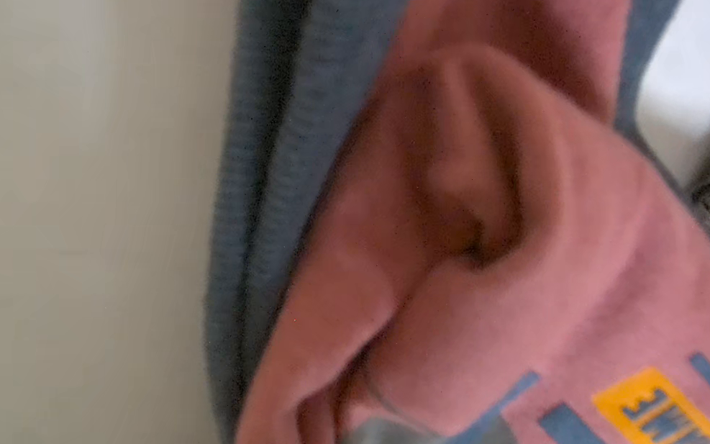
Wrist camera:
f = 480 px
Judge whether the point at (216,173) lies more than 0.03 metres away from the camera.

Yes

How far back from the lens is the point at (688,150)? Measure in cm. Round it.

12

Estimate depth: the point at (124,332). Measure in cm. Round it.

7

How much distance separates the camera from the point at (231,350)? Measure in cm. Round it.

7

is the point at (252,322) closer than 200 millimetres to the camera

Yes

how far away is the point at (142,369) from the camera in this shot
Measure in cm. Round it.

7

